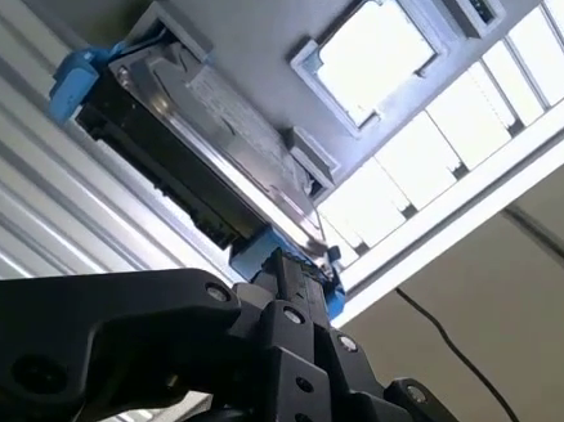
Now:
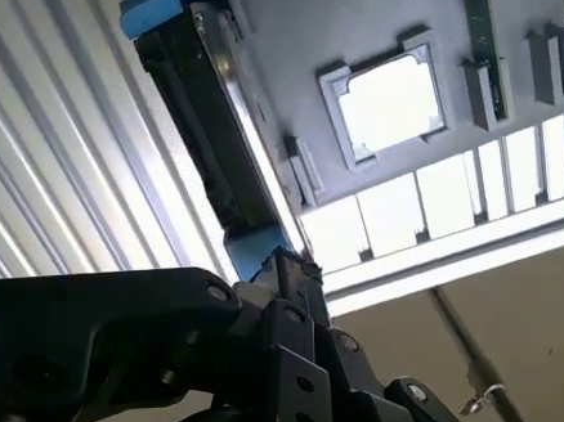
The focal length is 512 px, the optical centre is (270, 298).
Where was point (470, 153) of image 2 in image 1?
[477, 66]
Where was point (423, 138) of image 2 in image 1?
[417, 74]
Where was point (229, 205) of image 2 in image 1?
[219, 227]
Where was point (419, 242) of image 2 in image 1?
[458, 178]
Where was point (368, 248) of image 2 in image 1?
[409, 204]
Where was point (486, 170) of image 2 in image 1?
[500, 76]
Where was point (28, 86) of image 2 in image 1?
[46, 182]
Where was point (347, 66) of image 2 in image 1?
[312, 39]
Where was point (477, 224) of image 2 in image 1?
[514, 136]
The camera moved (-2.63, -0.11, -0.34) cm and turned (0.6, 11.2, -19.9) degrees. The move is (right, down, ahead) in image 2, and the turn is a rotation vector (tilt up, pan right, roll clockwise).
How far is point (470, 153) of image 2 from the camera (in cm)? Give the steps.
Same point in image 1: (477, 66)
Lens distortion: small
Corrected for the turn = (477, 66) rotated by (-0.6, -11.2, 19.9) degrees = (428, 150)
Parallax in x = 428 − 470 = -42 px
Pixels from centre = 428 − 270 = 158 px
Depth = (focal length × move right − pixels from centre × move ahead) / parallax = (512 × (-2.63) − 158 × (-0.34)) / (-42) = (-1346.56 − (-53.72)) / (-42) = -1292.84 / (-42) = 30.8 cm
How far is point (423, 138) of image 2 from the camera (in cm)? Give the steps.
Same point in image 1: (417, 74)
Lens distortion: small
Corrected for the turn = (417, 74) rotated by (-0.6, -11.2, 19.9) degrees = (377, 134)
Parallax in x = 377 − 423 = -46 px
Pixels from centre = 377 − 270 = 107 px
Depth = (focal length × move right − pixels from centre × move ahead) / parallax = (512 × (-2.63) − 107 × (-0.34)) / (-46) = (-1346.56 − (-36.38)) / (-46) = -1310.18 / (-46) = 28.5 cm
